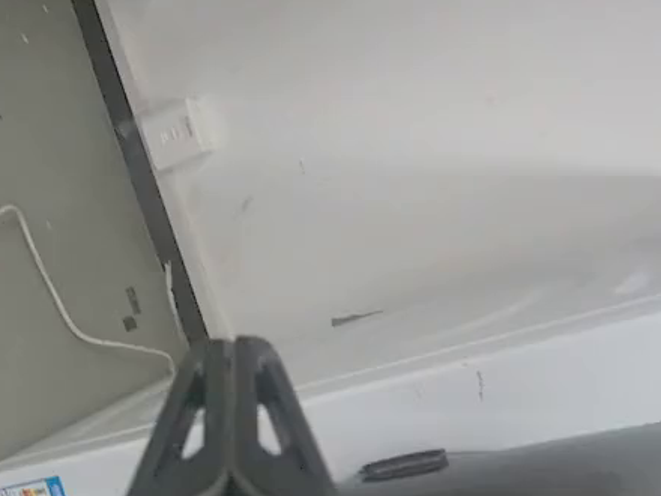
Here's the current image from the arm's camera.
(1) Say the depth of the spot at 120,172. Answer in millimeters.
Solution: ~1183 mm.
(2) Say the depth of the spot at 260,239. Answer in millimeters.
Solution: ~1204 mm.
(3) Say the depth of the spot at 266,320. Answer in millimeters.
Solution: ~1183 mm.
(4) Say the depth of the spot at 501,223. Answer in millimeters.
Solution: ~1082 mm.
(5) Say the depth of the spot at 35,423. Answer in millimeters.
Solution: ~830 mm.
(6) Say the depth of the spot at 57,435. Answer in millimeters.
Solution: ~819 mm.
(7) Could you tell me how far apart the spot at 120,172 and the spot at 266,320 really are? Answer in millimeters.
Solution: ~339 mm.
